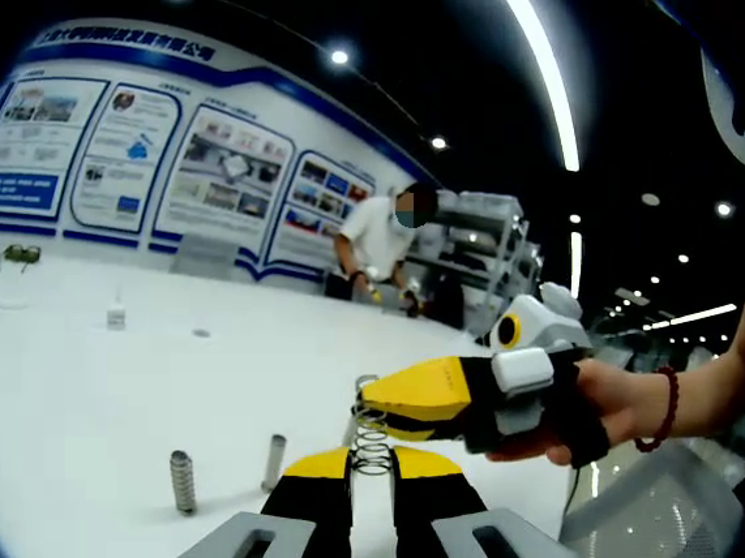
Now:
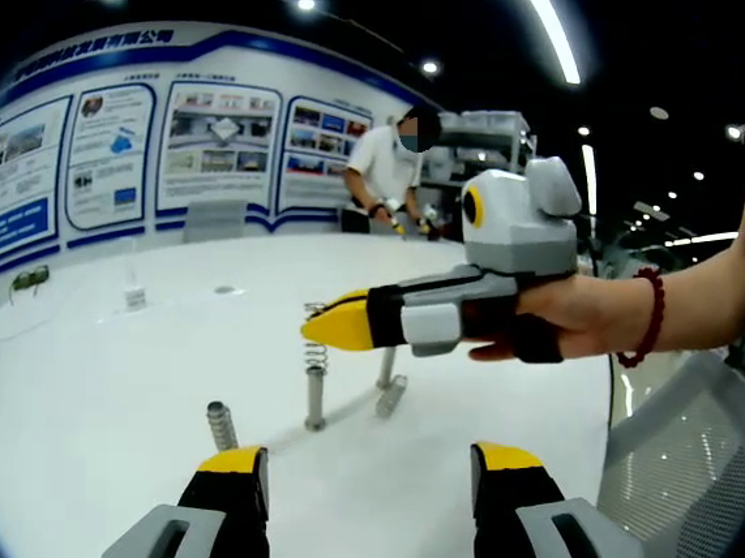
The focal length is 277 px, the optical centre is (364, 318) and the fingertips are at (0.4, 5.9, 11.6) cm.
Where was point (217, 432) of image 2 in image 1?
[177, 479]
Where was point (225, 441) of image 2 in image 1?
[184, 491]
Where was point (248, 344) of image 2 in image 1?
[217, 397]
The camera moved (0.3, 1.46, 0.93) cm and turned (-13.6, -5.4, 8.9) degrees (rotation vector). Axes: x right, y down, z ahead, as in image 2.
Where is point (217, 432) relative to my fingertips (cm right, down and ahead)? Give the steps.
Same point in image 1: (177, 479)
Lens distortion: too large to triangulate
Depth ≈ 14.3 cm
Right of the camera ≈ -9.1 cm
Down from the camera ≈ 7.0 cm
From the fingertips = (right, down, depth) - fingertips = (-9.1, 7.0, 14.3) - (0.4, 5.9, 11.6) = (-9.5, 1.1, 2.7) cm
If I closed now, would that point be between the fingertips? no
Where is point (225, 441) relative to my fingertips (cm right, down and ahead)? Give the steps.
Same point in image 1: (184, 491)
Lens distortion: too large to triangulate
Depth ≈ 14.8 cm
Right of the camera ≈ -8.9 cm
Down from the camera ≈ 7.8 cm
From the fingertips = (right, down, depth) - fingertips = (-8.9, 7.8, 14.8) - (0.4, 5.9, 11.6) = (-9.3, 1.9, 3.2) cm
If I closed now, would that point be between the fingertips? no
